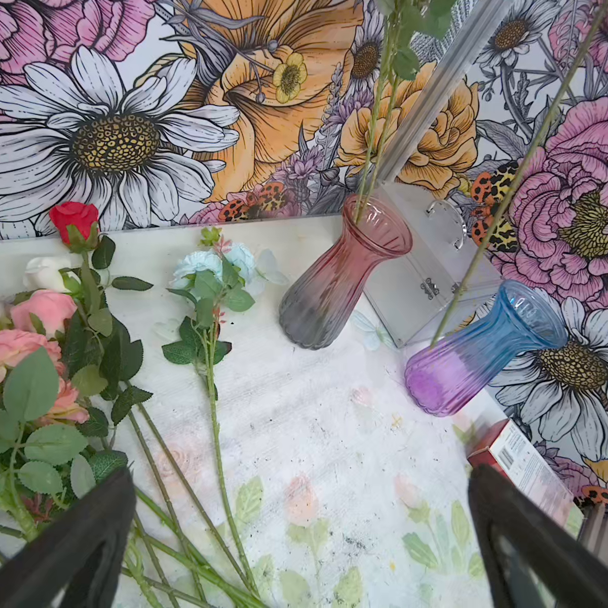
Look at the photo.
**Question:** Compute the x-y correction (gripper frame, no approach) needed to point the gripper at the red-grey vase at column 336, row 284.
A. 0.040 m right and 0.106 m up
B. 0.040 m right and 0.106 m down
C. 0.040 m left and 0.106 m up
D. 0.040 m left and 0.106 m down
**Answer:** B.

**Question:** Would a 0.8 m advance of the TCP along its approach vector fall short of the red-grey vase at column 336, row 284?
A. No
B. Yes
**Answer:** A.

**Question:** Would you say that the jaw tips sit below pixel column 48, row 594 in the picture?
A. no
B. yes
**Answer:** A.

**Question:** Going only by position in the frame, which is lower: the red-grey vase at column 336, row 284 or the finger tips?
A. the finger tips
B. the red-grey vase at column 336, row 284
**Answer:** A.

